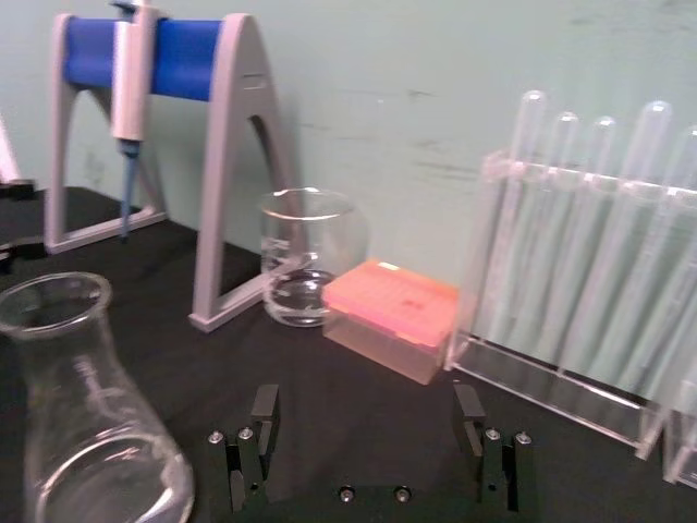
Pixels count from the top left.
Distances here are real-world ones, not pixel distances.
From the point at x=44, y=398 to the point at x=158, y=270 it is 0.344 m.
Given the point at x=576, y=274 and the point at x=44, y=398, the farther one from the lens is the point at x=576, y=274.
Given the point at x=384, y=31 and the point at x=84, y=240, the farther one from the lens is the point at x=84, y=240.
The estimated depth of the point at x=33, y=19 from the camera is 0.691 m.
The camera sees the point at x=69, y=77 at a depth of 0.488 m.
The scene depth at the point at x=158, y=270 is 0.514 m.
